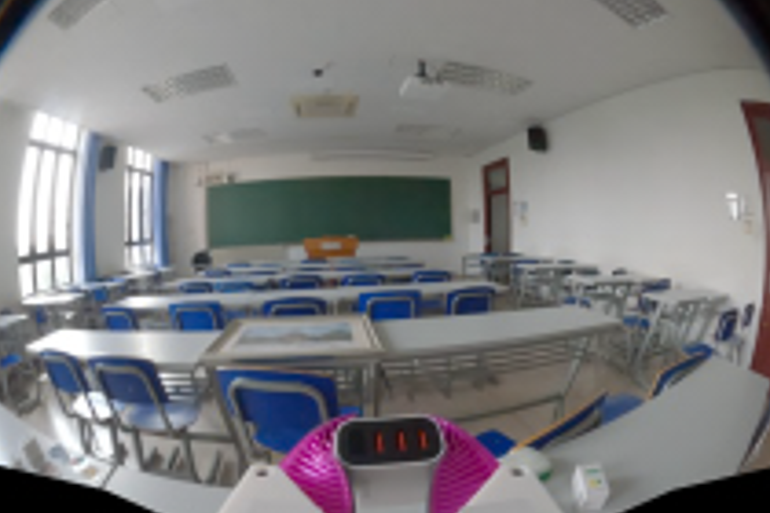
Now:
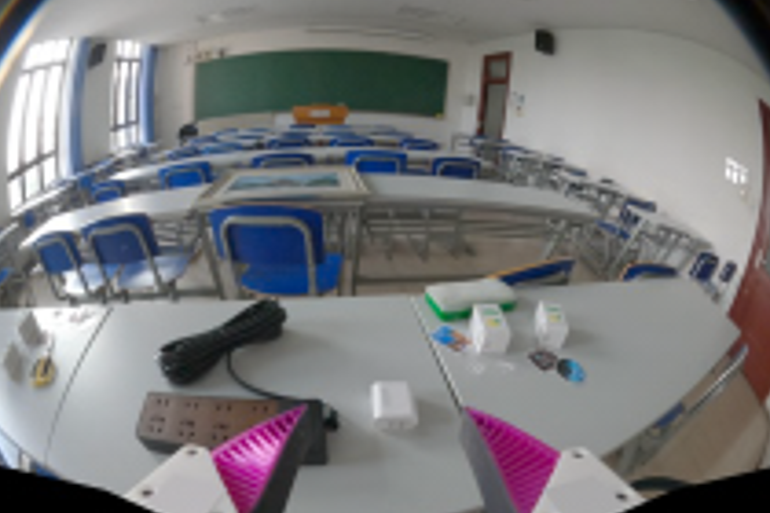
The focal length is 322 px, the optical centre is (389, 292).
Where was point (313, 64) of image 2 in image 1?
[320, 193]
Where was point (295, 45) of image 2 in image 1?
[301, 173]
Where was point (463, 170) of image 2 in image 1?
[478, 301]
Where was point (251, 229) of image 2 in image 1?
[260, 394]
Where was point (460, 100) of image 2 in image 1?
[465, 218]
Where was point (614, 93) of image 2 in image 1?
[611, 176]
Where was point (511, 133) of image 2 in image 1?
[519, 245]
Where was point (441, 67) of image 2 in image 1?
[444, 186]
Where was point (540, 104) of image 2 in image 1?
[543, 208]
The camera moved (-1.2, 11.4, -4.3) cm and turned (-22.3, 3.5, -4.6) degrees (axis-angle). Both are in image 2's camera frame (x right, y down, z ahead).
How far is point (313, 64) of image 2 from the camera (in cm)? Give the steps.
Match in image 1: (320, 193)
Lens distortion: too large to triangulate
Estimated depth ≈ 524.0 cm
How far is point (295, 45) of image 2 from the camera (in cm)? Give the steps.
Match in image 1: (301, 173)
Lens distortion: too large to triangulate
Estimated depth ≈ 492.0 cm
